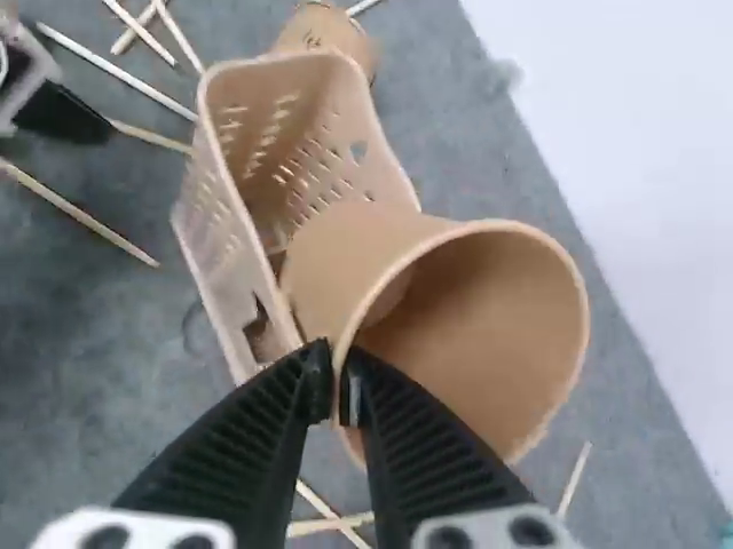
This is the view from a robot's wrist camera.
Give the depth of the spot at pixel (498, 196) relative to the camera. 48 cm.
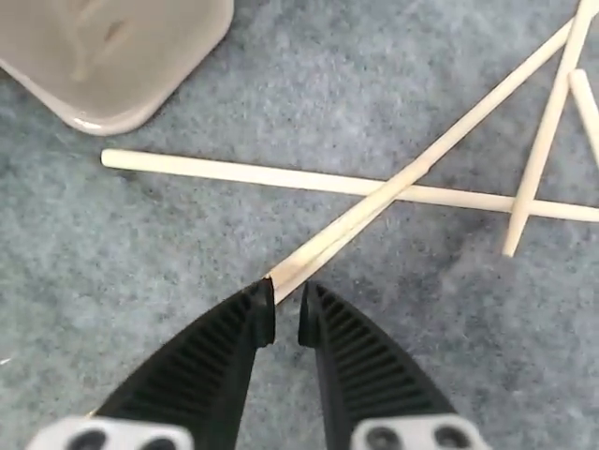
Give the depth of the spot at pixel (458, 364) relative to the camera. 16 cm.
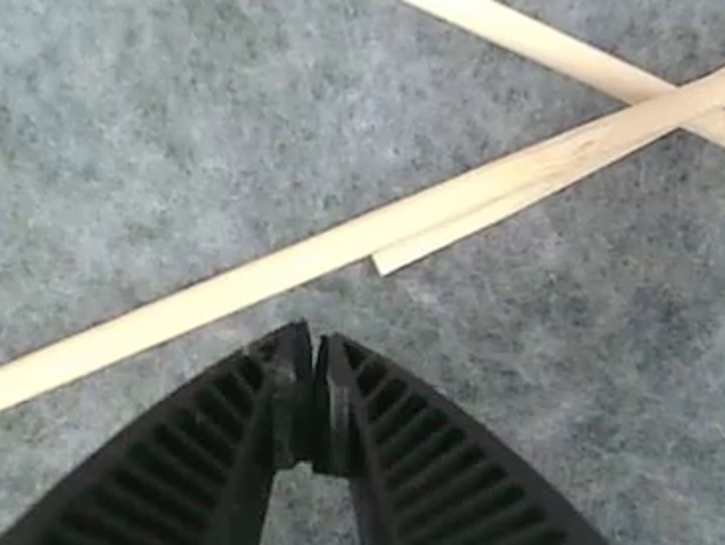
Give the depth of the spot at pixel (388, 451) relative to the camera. 11 cm.
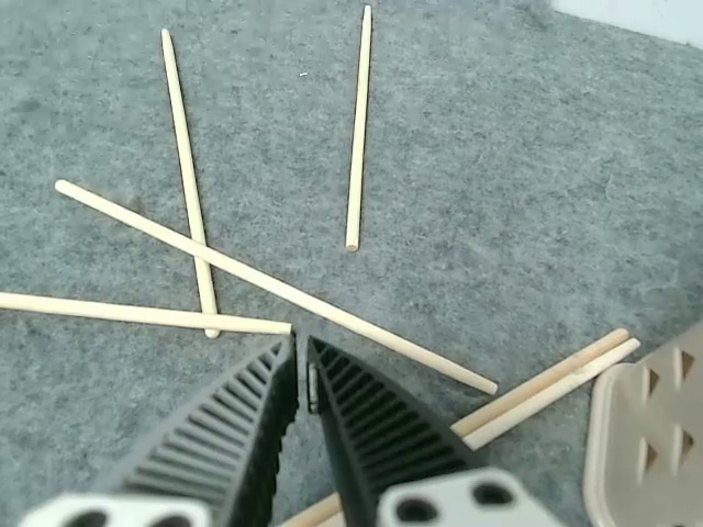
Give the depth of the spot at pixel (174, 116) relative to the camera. 24 cm.
